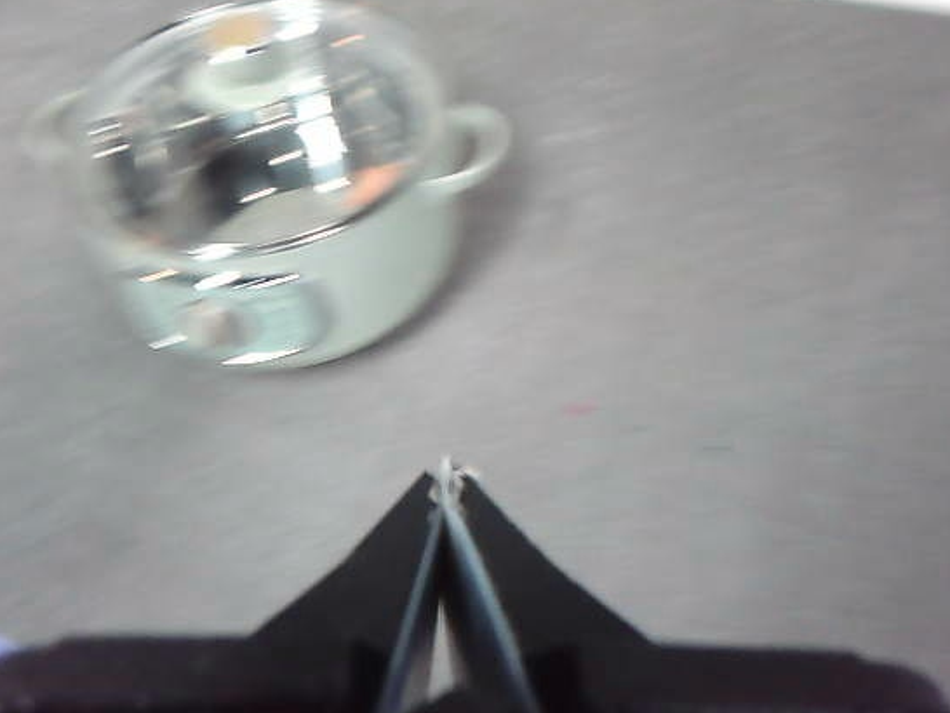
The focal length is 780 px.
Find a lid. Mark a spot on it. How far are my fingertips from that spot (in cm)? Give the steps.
Where the fingertips would meet: at (451, 489), depth ≈ 13.4 cm
Lid: at (251, 127), depth ≈ 58.7 cm
Forward = object depth − fingertip depth = 58.7 − 13.4 = 45.3 cm
Right of the fingertips ≈ -15.0 cm
Down from the fingertips ≈ -18.3 cm
Distance = √(forward² + right² + down²) = √(45.3² + (-15.0)² + (-18.3)²) = 51.1 cm
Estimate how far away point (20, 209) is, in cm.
64.5
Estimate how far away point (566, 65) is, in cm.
72.6
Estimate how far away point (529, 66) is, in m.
0.727
